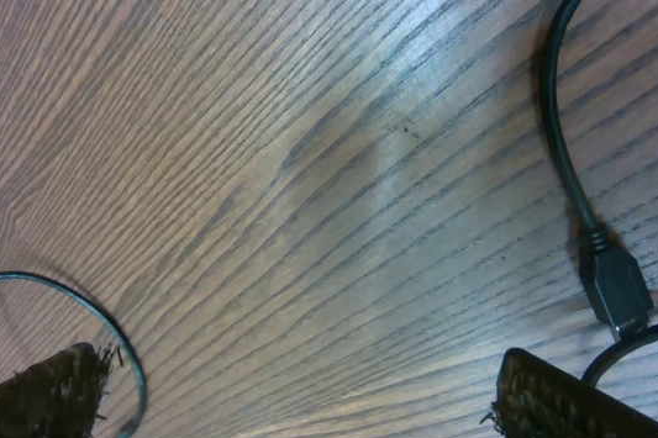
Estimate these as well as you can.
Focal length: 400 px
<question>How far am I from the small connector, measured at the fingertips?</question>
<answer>0.110 meters</answer>
